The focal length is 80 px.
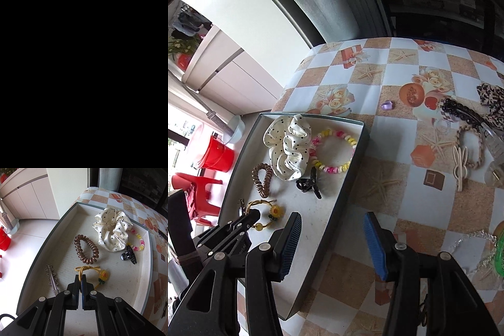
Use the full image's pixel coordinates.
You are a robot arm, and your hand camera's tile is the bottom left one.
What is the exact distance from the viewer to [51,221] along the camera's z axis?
96.8 cm

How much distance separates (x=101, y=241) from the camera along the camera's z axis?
14.7 cm

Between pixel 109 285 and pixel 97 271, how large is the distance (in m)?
0.035

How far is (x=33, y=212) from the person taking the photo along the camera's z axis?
824 millimetres

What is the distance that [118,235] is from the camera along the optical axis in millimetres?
147

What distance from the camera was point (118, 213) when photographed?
151 mm

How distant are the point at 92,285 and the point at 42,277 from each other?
0.325 ft

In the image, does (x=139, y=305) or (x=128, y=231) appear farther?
(x=128, y=231)

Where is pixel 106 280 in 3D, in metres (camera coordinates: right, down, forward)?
(0.042, 0.051, 0.135)

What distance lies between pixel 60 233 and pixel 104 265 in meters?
0.116

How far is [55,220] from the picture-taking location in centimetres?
97.0

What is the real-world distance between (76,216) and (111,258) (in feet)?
0.460

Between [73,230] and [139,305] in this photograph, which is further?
[73,230]

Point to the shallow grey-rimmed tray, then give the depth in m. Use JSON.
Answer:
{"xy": [149, 258], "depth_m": 0.130}

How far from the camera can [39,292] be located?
0.121 m

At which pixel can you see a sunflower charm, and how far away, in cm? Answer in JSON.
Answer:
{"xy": [104, 275], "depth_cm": 13.0}

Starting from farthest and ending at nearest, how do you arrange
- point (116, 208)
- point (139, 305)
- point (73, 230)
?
point (116, 208), point (73, 230), point (139, 305)

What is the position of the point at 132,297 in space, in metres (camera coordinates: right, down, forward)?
(0.100, 0.090, 0.121)

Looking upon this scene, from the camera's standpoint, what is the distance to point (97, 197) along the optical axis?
0.875 ft
